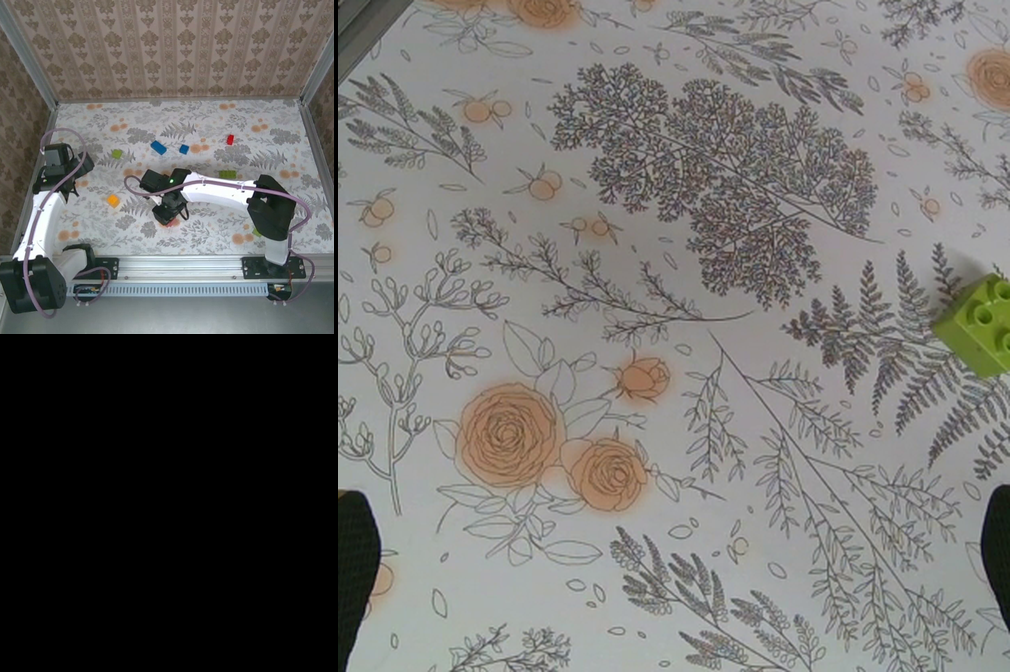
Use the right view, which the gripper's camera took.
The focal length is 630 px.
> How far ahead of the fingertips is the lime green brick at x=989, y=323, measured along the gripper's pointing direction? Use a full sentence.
The fingertips would draw even with the lime green brick at x=989, y=323 after a forward move of 156 mm.
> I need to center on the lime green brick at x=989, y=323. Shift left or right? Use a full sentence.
Aligning the TCP with the lime green brick at x=989, y=323 requires a shift to the right.
